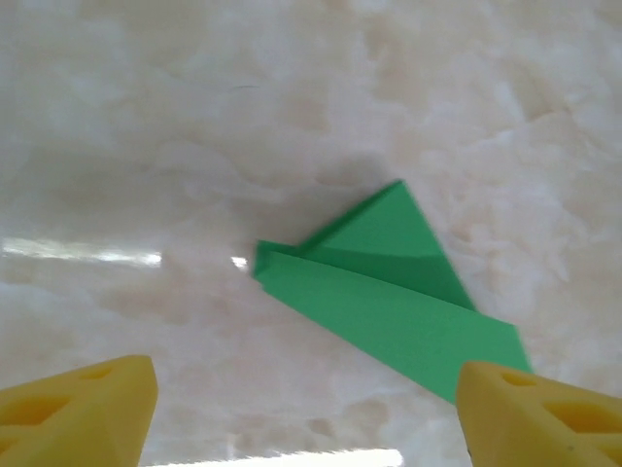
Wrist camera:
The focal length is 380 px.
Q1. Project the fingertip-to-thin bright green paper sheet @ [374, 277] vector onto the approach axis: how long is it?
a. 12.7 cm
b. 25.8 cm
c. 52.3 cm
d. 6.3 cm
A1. d

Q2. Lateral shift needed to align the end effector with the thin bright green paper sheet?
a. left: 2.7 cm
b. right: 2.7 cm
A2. b

